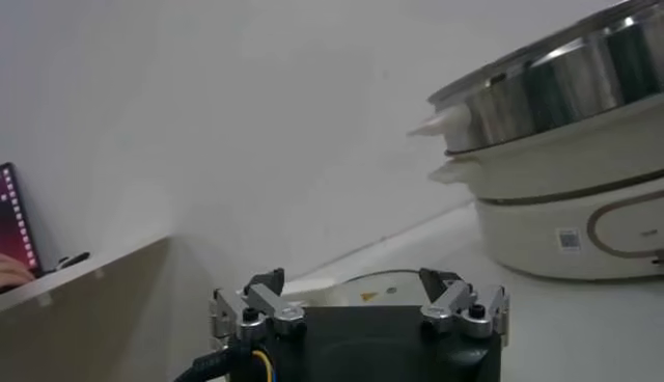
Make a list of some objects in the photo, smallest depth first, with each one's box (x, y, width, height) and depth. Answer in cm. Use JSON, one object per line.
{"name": "white round appliance", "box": [413, 0, 251, 279], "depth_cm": 27.8}
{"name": "tablet computer", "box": [0, 163, 44, 114], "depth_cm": 70.0}

